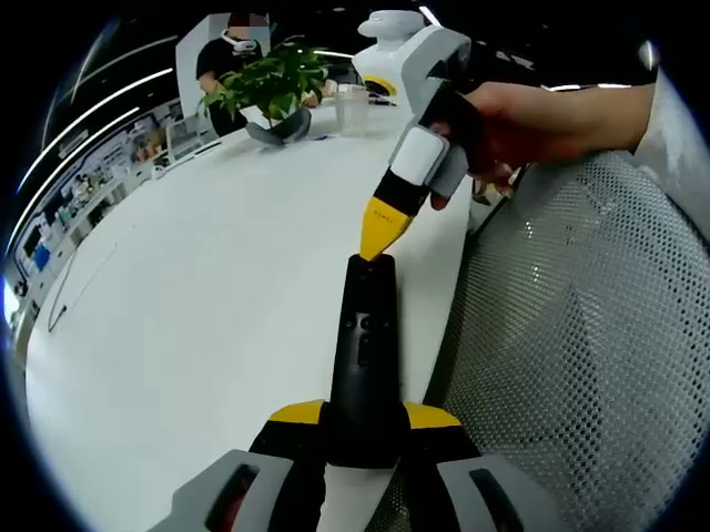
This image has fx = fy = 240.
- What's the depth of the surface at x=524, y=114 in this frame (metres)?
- Roughly 0.087 metres.
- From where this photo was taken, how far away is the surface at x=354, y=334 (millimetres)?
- Around 129 millimetres.
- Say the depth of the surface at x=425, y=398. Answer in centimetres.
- The camera is 13.2 centimetres from the surface at x=425, y=398.
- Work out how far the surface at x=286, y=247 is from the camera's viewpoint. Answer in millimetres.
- 218 millimetres, roughly.
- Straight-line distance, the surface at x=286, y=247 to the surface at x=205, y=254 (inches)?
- The distance is about 4.1 inches.
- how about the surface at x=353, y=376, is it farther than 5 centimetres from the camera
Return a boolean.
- True
